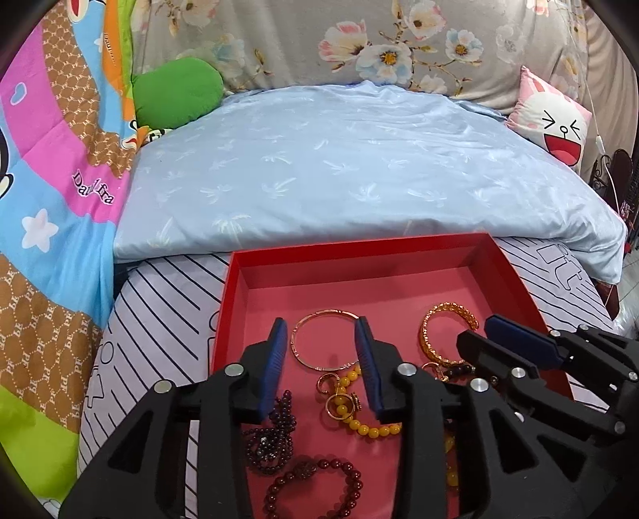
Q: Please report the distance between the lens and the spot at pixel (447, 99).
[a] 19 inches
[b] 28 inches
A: [b]
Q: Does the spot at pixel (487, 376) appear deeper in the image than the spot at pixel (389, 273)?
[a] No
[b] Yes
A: [a]
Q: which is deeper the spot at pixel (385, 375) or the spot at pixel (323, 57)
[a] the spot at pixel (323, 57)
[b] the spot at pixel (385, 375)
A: [a]
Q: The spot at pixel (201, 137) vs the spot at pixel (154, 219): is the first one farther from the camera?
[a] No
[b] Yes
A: [b]
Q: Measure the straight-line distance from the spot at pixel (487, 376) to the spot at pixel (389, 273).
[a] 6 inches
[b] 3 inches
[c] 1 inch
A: [a]
